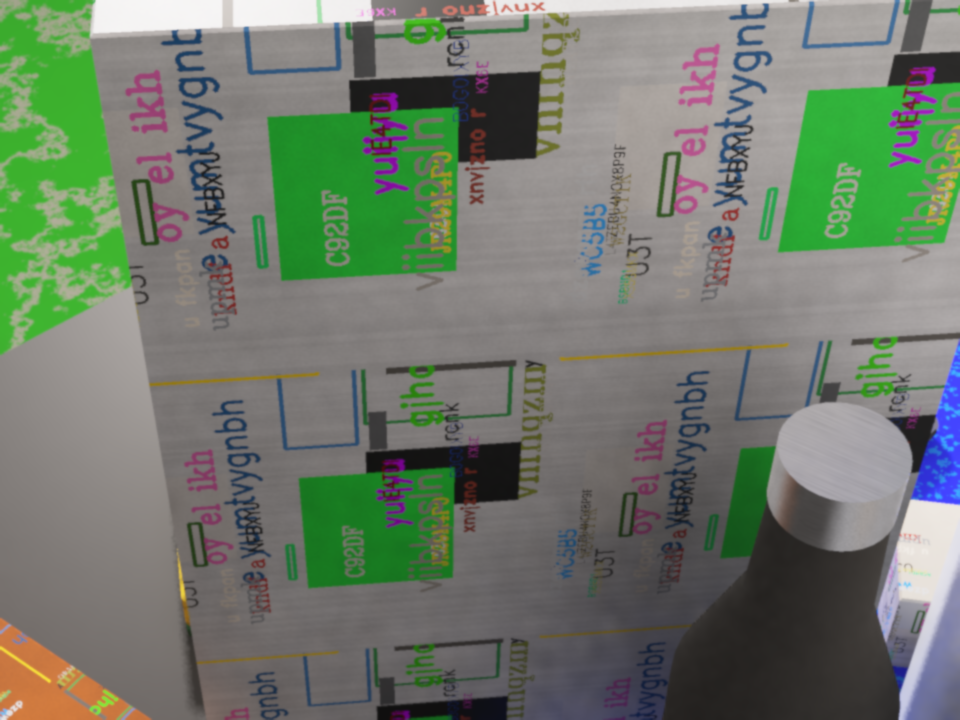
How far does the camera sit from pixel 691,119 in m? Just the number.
0.397

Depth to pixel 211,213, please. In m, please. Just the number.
0.402

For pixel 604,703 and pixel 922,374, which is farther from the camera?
pixel 604,703

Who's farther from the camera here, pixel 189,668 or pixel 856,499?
pixel 189,668

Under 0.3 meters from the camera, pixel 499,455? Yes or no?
no

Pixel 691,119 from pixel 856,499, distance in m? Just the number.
0.094

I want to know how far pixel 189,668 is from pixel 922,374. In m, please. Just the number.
0.292

